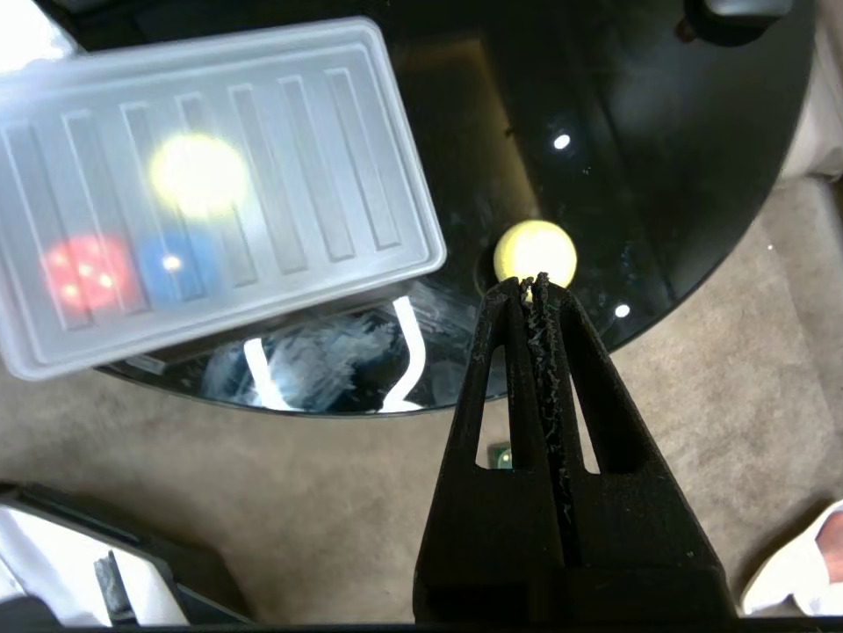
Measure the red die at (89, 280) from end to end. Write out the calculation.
Real size ≈ 4.5 cm
Edges: (80, 237), (96, 309)
Apparent size = √((96 − 80)² + (309 − 237)²) = 74 px
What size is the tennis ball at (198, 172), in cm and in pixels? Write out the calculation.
Real size ≈ 5.6 cm
Edges: (198, 133), (198, 218)
Apparent size = 218 − 133 = 85 px
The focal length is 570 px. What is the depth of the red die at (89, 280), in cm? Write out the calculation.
Depth = focal length × real size / apparent size = 570 × 4.5 / 74 = 34.7 cm
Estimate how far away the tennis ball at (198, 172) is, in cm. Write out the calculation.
Depth = focal length × real size / apparent size = 570 × 5.6 / 85 = 37.6 cm
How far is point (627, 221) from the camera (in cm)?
51.2
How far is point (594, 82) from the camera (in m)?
0.50
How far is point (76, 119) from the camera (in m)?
0.34
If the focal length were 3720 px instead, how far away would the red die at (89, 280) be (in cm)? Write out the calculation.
Depth = focal length × real size / apparent size = 3720 × 4.5 / 74 = 226.2 cm
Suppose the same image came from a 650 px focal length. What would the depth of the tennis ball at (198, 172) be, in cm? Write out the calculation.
Depth = focal length × real size / apparent size = 650 × 5.6 / 85 = 42.8 cm
